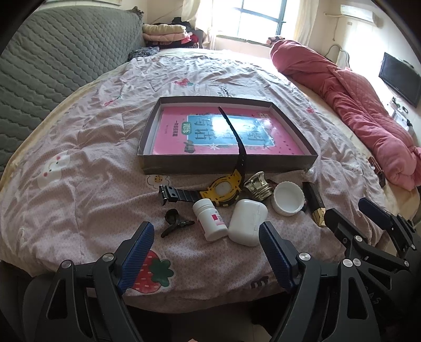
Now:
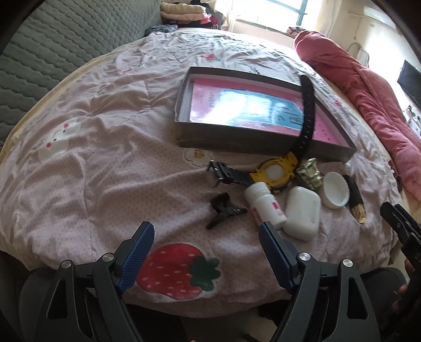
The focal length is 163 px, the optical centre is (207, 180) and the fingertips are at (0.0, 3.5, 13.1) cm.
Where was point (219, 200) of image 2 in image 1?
[169, 215]
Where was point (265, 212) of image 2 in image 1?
[205, 223]
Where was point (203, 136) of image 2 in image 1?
[161, 164]
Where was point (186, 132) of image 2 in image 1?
[147, 163]
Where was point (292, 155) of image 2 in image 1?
[237, 172]
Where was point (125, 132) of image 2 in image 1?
[103, 165]
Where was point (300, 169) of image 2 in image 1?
[246, 183]
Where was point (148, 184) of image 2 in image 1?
[118, 204]
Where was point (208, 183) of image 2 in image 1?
[161, 202]
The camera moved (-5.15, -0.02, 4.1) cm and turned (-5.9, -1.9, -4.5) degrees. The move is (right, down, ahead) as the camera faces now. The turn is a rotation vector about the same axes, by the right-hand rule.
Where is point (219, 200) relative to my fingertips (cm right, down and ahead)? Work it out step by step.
In image 1: (169, 215)
Lens distortion: small
Without the rotation = (169, 215) rotated by (5.9, 1.9, 4.5) degrees = (173, 195)
Disparity in x = 173 - 219 = -46 px
Pixels from centre = 173 - 207 = -34 px
Depth = (focal length * move right - pixels from centre * move ahead) / disparity = (163 * (-5.15) - (-34) * 4.1) / (-46) = (-839.45 - (-139.4)) / (-46) = -700.05 / (-46) = 15.2 cm
Right of the camera = (x - centre x) * depth / focal length = (219 - 207) * 15.2 / 163 = 1.1 cm
Down from the camera = (y - centre y) * depth / focal length = (200 - 180) * 15.2 / 163 = 1.9 cm
Offset = (right, down, depth) - fingertips = (1.1, 1.9, 15.2) - (0.0, 3.5, 13.1) = (1.1, -1.6, 2.1) cm
If I closed now, would that point be between the fingertips? no
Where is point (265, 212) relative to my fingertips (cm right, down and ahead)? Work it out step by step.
In image 1: (205, 223)
Lens distortion: small
Without the rotation = (205, 223) rotated by (5.9, 1.9, 4.5) degrees = (208, 205)
Disparity in x = 208 - 265 = -57 px
Pixels from centre = 208 - 207 = 1 px
Depth = (focal length * move right - pixels from centre * move ahead) / disparity = (163 * (-5.15) - 1 * 4.1) / (-57) = (-839.45 - 4.1) / (-57) = -843.55 / (-57) = 14.8 cm
Right of the camera: about 5.5 cm
Down from the camera: about 3.1 cm
Offset = (right, down, depth) - fingertips = (5.5, 3.1, 14.8) - (0.0, 3.5, 13.1) = (5.5, -0.4, 1.7) cm
If I closed now, would that point be between the fingertips? no
